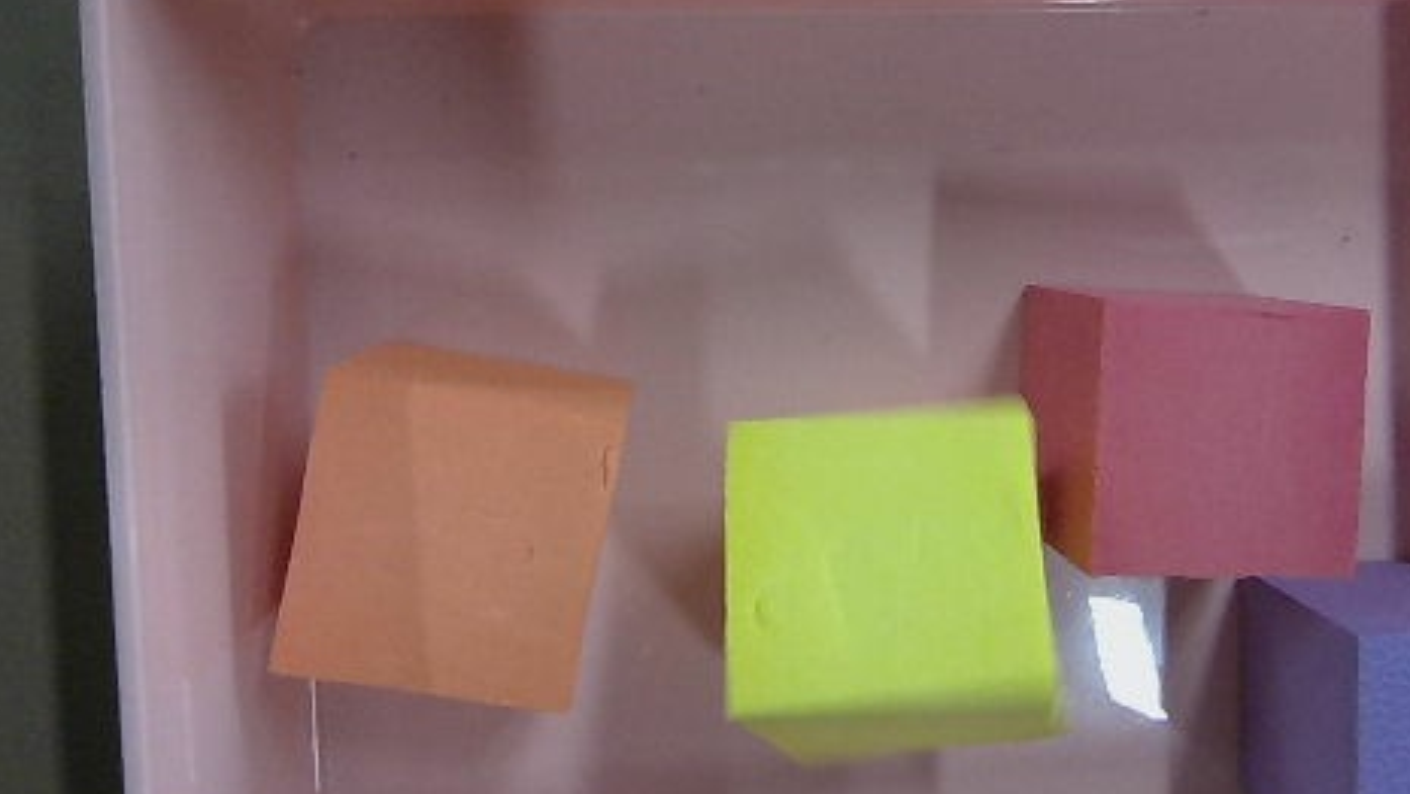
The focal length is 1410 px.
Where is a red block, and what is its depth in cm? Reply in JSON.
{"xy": [1196, 413], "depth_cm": 30.9}
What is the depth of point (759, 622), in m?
0.288
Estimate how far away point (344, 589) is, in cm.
28.0
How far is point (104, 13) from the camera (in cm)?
23.6
